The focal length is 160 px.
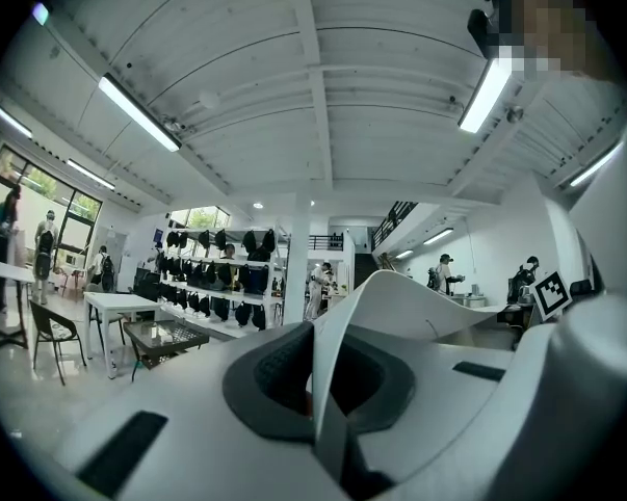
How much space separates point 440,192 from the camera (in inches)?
81.14

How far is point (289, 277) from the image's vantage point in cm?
208.0

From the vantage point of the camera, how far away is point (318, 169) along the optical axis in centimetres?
214.5

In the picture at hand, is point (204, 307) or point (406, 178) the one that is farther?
point (406, 178)

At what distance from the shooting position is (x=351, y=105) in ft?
3.766

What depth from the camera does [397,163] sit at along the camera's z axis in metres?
1.833

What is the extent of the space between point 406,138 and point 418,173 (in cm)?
70.9

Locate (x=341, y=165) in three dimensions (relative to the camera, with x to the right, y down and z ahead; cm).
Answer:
(39.7, -118.4, 201.6)

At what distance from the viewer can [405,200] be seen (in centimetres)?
223.9

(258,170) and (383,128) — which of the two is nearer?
(383,128)

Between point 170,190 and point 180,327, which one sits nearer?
point 180,327

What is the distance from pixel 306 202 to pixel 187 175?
221.4 cm

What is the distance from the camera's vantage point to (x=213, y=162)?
1.951 metres

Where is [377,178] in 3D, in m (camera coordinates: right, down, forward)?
(0.990, -1.101, 2.182)

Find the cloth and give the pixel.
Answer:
[328, 384]

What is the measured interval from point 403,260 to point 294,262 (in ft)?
17.781

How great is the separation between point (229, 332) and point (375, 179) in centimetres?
288.5

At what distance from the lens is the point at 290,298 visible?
201.6 centimetres
